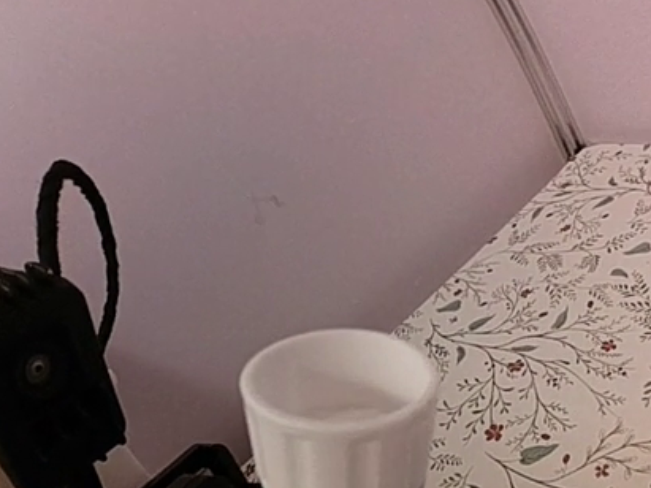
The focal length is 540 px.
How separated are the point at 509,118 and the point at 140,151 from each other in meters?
0.51

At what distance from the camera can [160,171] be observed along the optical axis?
571mm

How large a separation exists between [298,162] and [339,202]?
0.236 feet

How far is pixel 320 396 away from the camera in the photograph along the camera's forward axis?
66 millimetres

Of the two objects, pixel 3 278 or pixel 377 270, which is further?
pixel 377 270

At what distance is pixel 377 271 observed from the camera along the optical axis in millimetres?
690

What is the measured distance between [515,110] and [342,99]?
0.28 metres

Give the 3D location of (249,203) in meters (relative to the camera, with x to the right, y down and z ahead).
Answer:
(-0.087, -0.046, 0.615)

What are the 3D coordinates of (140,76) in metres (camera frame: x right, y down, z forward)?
(-0.201, -0.183, 0.547)

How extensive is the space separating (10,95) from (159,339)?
1.047ft

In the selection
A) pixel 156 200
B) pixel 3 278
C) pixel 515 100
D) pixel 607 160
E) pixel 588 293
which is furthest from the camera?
pixel 515 100

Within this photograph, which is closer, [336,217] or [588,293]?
[588,293]

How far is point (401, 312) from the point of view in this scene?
28.05 inches

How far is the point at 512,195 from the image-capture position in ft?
2.52

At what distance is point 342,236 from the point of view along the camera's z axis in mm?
666

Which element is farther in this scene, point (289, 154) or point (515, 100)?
point (515, 100)

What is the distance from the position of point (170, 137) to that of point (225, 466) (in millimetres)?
466

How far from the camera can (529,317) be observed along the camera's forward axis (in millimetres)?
517

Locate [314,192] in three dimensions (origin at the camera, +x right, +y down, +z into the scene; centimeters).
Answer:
(-1.3, -6.1, 64.5)

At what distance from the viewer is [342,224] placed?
26.13 inches

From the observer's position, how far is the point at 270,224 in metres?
0.63

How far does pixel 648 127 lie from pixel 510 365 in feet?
1.38

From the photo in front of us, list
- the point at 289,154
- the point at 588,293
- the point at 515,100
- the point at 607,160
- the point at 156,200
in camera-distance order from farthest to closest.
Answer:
1. the point at 515,100
2. the point at 607,160
3. the point at 289,154
4. the point at 156,200
5. the point at 588,293
